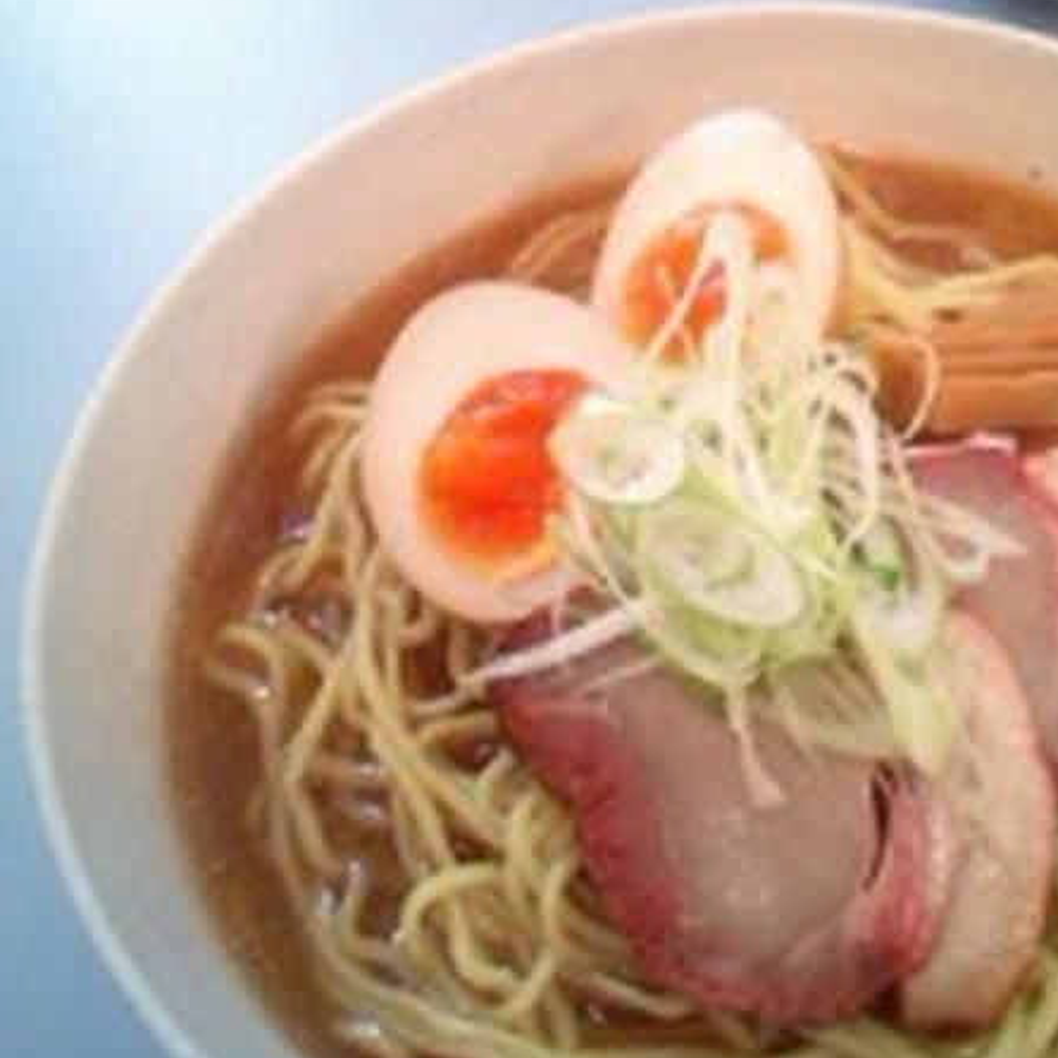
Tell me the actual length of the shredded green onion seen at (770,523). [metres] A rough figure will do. 0.07 metres
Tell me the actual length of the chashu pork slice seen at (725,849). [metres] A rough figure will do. 0.07 metres
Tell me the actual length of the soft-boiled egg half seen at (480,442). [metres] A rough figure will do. 0.05 metres
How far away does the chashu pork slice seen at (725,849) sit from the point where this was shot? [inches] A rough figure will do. 15 inches
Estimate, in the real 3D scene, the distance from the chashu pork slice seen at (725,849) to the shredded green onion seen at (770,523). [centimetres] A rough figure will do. 5 centimetres
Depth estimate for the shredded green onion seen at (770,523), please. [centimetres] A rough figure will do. 40 centimetres
